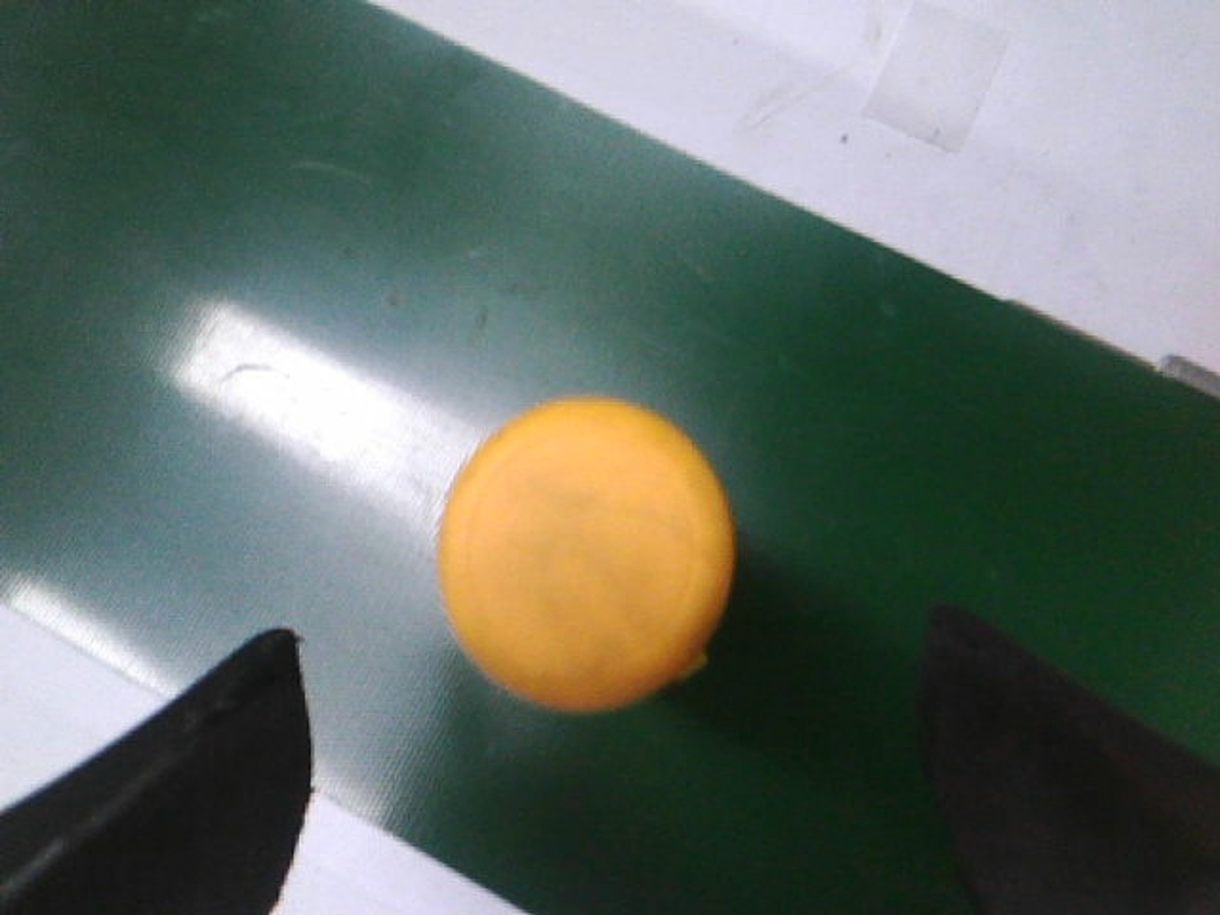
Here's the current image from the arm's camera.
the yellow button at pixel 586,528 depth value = 11 centimetres
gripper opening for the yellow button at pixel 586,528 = 4 centimetres
